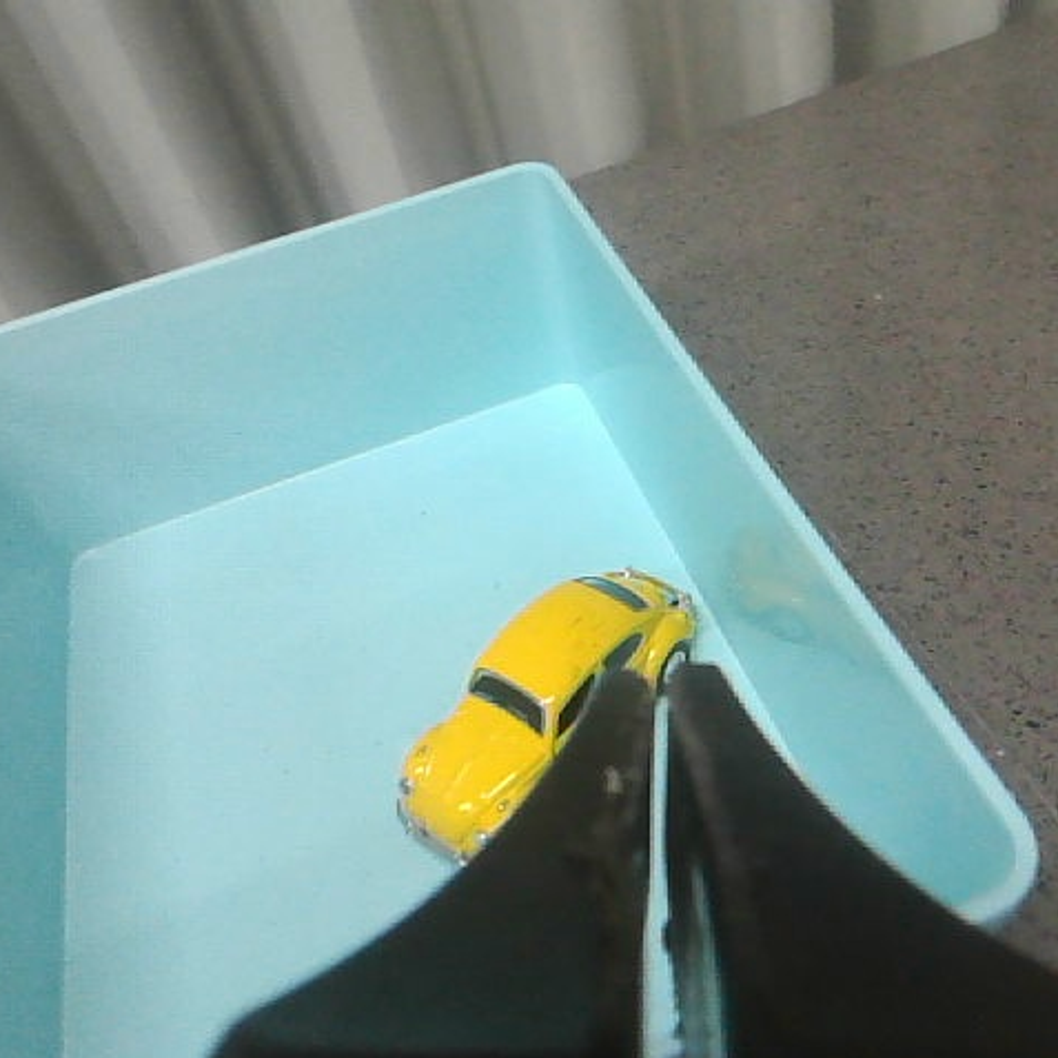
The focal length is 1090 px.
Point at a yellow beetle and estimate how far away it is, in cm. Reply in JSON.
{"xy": [593, 626], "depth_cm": 32.4}
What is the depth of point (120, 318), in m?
0.38
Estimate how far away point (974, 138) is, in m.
0.59
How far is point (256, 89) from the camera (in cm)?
54.3
